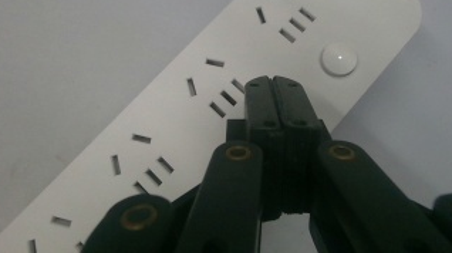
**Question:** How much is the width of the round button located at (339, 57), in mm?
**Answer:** Around 14 mm across.

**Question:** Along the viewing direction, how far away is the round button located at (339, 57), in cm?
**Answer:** I'd estimate 12 cm.

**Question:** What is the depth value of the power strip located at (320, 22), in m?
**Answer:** Estimated at 0.13 m.

